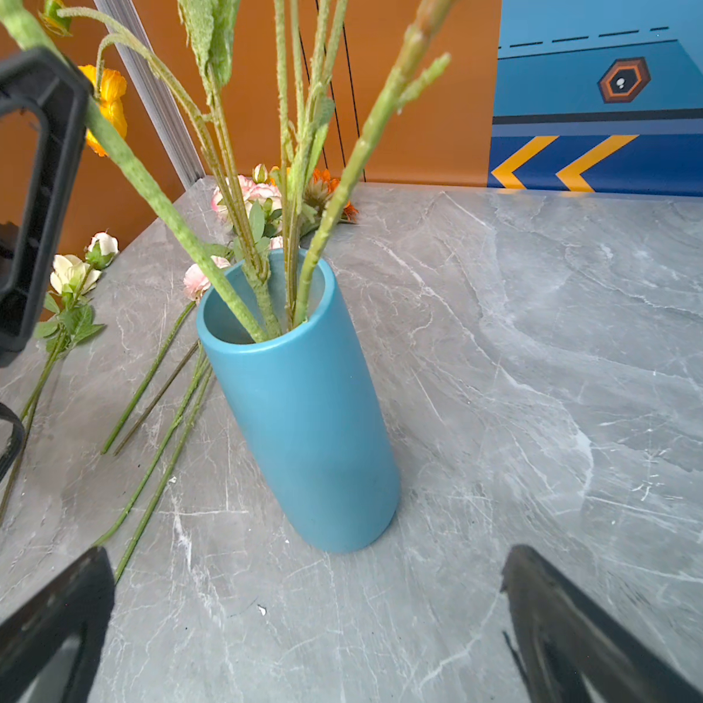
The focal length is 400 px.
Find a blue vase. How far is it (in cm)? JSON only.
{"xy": [296, 384], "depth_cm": 18.2}
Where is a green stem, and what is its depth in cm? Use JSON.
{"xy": [125, 514], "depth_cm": 38.0}
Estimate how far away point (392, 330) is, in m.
0.445
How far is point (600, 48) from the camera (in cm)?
43.7
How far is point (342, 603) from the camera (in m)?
0.292
